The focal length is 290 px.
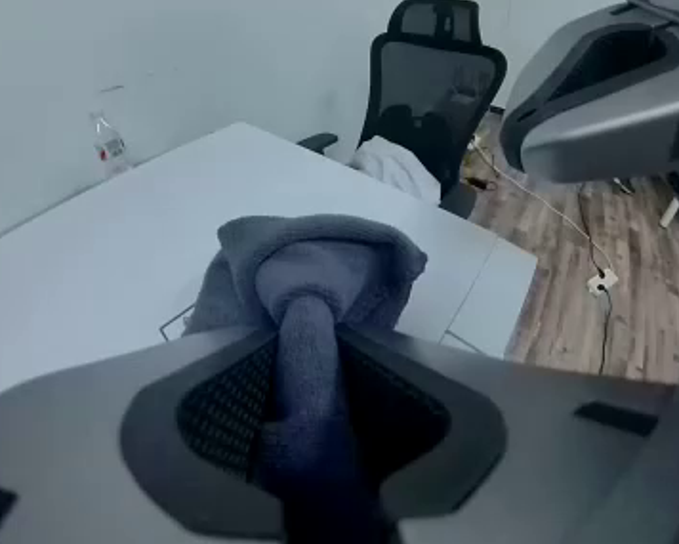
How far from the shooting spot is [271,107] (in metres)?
0.91

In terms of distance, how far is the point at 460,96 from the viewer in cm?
84.1

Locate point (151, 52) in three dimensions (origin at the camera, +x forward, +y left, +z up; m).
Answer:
(0.509, 0.496, 0.552)

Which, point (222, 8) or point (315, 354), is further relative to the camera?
point (222, 8)

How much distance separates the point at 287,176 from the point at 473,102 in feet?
3.05

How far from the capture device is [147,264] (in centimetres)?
15.9

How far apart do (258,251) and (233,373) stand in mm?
47

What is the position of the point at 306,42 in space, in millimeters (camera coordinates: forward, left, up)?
(844, 110, 847)

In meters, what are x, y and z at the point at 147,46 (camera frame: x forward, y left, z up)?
(0.492, 0.500, 0.560)

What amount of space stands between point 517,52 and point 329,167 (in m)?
3.25

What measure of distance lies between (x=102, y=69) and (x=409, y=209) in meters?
0.81

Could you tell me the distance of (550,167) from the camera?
0.284 ft

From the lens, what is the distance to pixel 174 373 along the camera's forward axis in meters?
0.07

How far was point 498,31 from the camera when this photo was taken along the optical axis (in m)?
2.08

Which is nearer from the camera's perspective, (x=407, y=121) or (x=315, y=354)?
(x=315, y=354)

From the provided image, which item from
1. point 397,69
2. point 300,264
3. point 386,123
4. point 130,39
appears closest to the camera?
point 300,264

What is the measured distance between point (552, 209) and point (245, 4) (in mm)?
2110

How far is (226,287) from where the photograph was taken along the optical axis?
118mm

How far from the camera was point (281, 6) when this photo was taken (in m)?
0.68

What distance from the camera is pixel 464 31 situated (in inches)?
28.01

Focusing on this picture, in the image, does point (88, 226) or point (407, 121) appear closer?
point (88, 226)

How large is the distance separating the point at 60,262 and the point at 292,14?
1.07 m

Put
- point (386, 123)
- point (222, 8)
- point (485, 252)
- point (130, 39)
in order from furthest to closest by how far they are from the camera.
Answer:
point (386, 123) → point (222, 8) → point (130, 39) → point (485, 252)
